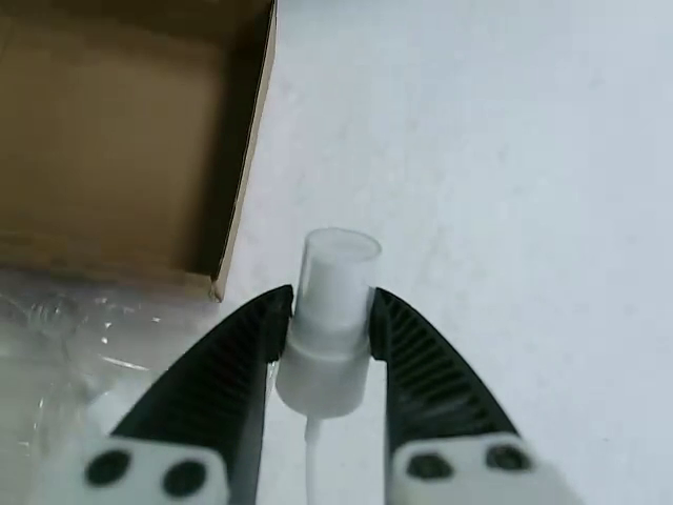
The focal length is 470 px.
Need depth of the surface at (4, 110) from the camera.
[A] 26 cm [B] 54 cm
A
Need depth of the surface at (469, 295) from the camera.
[A] 47 cm [B] 9 cm [C] 16 cm [D] 27 cm
D
Need depth of the surface at (421, 273) from the camera.
[A] 51 cm [B] 27 cm [C] 14 cm
B
